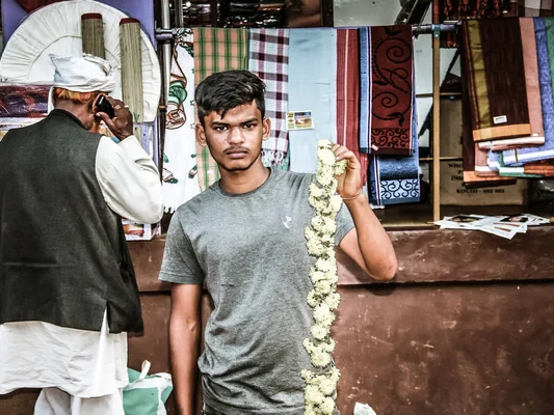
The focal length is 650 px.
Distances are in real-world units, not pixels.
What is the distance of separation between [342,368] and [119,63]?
2213 millimetres

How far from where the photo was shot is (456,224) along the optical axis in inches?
150

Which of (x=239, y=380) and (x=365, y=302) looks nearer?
(x=239, y=380)

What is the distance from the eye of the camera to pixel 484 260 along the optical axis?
376cm

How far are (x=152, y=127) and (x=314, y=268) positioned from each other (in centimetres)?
202

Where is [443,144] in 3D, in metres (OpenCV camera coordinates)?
(1.48, -0.56, 5.80)

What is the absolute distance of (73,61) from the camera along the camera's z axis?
2707 mm

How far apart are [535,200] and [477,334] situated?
7.78 ft

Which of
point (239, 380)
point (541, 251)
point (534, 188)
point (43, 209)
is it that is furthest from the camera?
point (534, 188)

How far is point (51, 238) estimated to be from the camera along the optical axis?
2534 millimetres

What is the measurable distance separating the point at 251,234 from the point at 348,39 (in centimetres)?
213

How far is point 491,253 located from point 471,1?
2421 millimetres

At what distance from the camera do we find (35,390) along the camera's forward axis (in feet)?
12.0

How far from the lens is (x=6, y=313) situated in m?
2.62

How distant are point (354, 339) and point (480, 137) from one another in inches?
56.0

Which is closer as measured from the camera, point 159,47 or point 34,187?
point 34,187

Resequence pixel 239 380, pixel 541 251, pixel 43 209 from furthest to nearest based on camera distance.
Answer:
pixel 541 251 > pixel 43 209 > pixel 239 380

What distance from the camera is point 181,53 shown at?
3.90m

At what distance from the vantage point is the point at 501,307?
3831 mm

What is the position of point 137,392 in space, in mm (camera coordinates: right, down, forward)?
(-722, 961, 3349)

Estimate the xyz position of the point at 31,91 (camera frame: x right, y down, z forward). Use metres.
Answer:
(-1.38, -0.65, 3.63)

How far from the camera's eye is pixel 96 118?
285 centimetres

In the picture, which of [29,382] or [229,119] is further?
[29,382]
